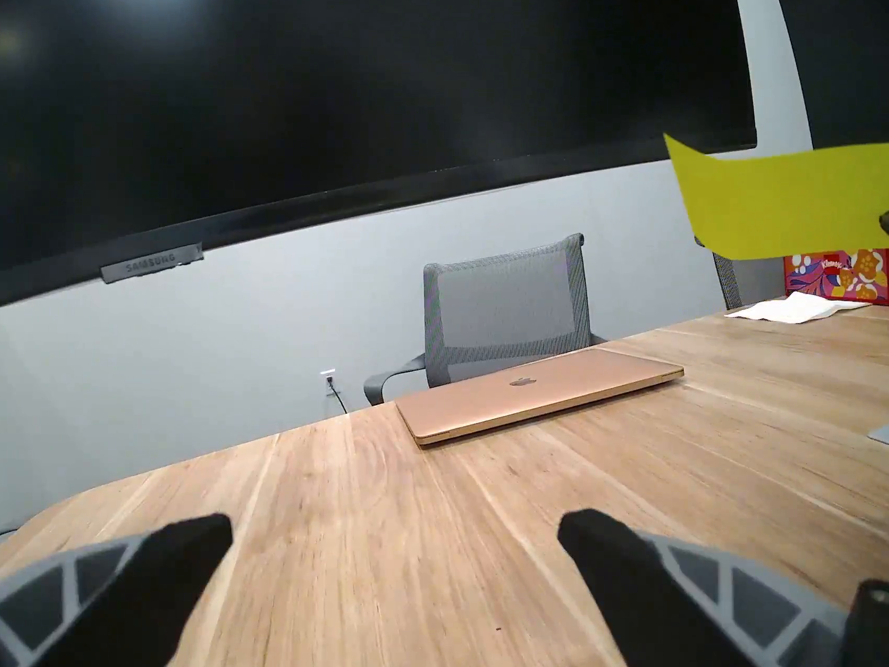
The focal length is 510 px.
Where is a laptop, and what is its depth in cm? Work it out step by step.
Location: (572, 385)
Opposite edges: (406, 423), (649, 359)
Span in pixels = √((649 − 406)² + (423 − 359)²) = 251 px
Physical span ≈ 30.6 cm
Distance = focal length × physical span ÷ span in pixels = 510 × 30.6 ÷ 251 = 62.2 cm
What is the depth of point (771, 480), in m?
0.312
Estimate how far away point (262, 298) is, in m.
2.403
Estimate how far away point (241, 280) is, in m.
2.376
